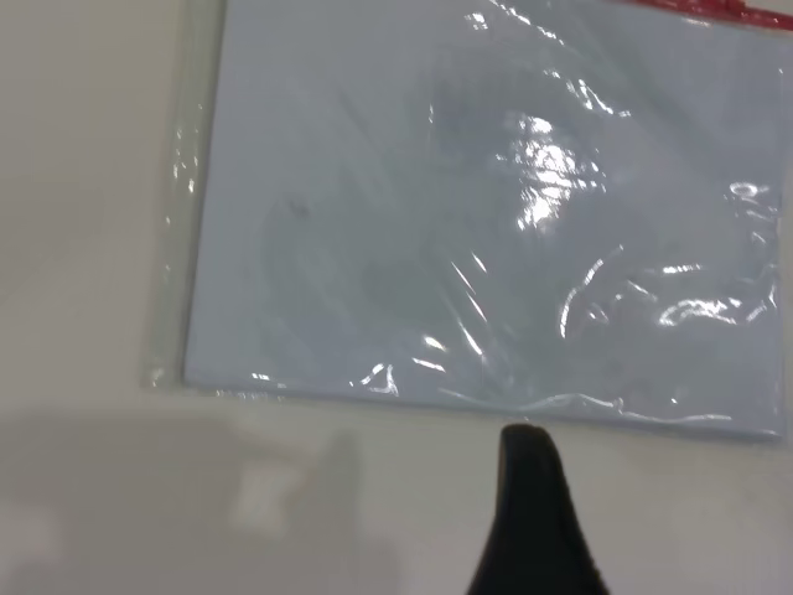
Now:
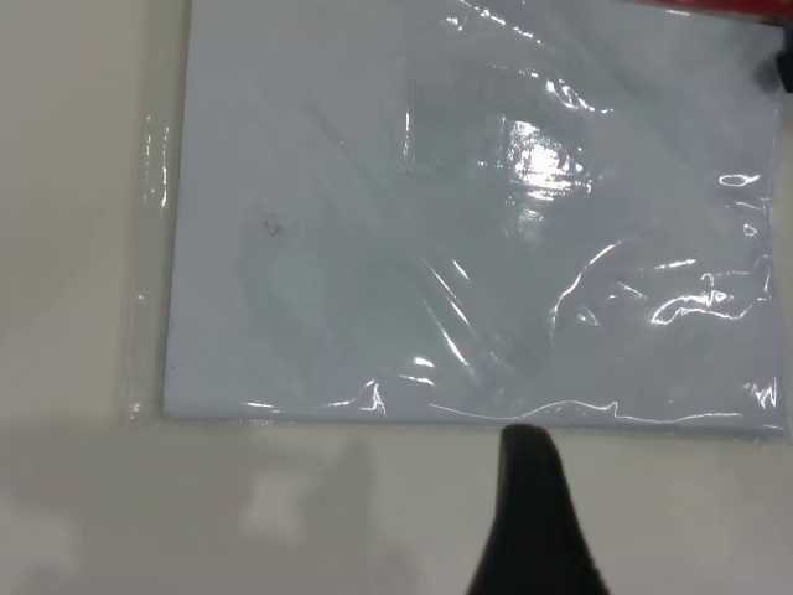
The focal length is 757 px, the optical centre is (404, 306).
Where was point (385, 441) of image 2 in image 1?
[395, 424]
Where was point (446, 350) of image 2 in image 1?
[460, 338]
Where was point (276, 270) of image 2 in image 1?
[297, 251]
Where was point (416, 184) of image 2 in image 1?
[437, 175]
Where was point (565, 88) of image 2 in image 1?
[584, 89]
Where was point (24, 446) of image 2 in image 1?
[44, 408]
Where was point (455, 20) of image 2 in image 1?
[481, 18]
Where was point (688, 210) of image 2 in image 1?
[698, 216]
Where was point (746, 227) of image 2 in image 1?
[754, 236]
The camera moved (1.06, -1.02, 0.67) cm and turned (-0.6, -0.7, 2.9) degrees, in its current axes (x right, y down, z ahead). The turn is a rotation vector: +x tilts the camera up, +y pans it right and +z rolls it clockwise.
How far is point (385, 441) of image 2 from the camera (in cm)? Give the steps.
Same point in image 1: (395, 424)
Lens distortion: small
Corrected for the turn = (395, 424) rotated by (0.6, 0.7, -2.9) degrees = (410, 416)
Shift in x = 410 - 385 = 25 px
Pixels from centre = 410 - 404 = 6 px
Depth = (focal length · move right - pixels from centre · move ahead) / shift = (757 · 1.06 - 6 · 0.67) / 25 = (802.42 - 4.02) / 25 = 798.4 / 25 = 31.9 cm
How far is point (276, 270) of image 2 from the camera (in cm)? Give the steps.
Same point in image 1: (297, 251)
Lens distortion: small
Corrected for the turn = (297, 251) rotated by (0.6, 0.7, -2.9) degrees = (303, 248)
Shift in x = 303 - 276 = 27 px
Pixels from centre = 303 - 404 = -101 px
Depth = (focal length · move right - pixels from centre · move ahead) / shift = (757 · 1.06 - (-101) · 0.67) / 27 = (802.42 - (-67.67)) / 27 = 870.09 / 27 = 32.2 cm
